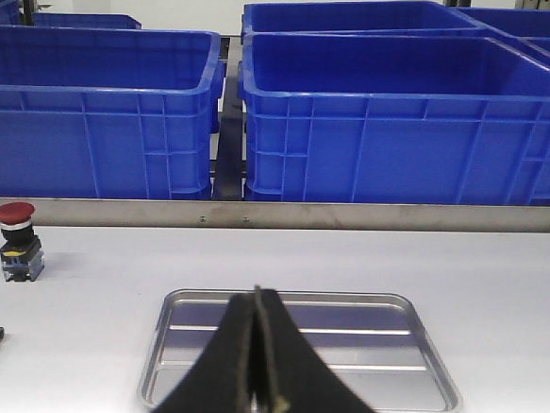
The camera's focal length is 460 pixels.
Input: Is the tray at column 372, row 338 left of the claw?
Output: no
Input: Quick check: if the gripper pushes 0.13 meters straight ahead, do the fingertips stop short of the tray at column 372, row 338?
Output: yes
